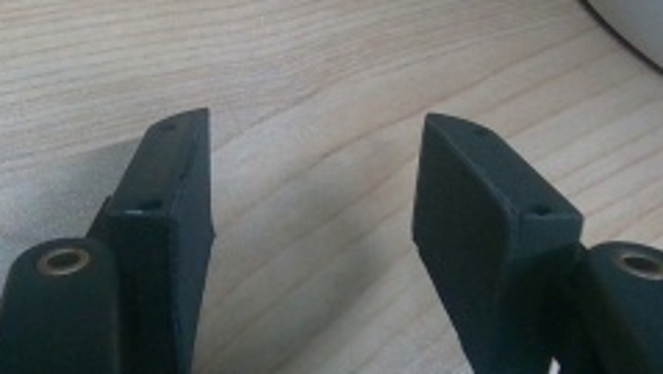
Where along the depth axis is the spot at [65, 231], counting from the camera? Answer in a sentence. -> Looking through the camera, the spot at [65, 231] is about 103 millimetres away.
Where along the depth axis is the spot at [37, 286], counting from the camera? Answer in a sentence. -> Looking through the camera, the spot at [37, 286] is about 62 millimetres away.
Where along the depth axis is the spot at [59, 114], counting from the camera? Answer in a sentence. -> Looking through the camera, the spot at [59, 114] is about 112 millimetres away.
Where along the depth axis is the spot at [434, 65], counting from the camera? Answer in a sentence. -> Looking through the camera, the spot at [434, 65] is about 153 millimetres away.
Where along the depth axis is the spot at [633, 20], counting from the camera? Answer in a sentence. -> Looking through the camera, the spot at [633, 20] is about 178 millimetres away.
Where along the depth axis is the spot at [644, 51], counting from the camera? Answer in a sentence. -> Looking through the camera, the spot at [644, 51] is about 182 millimetres away.
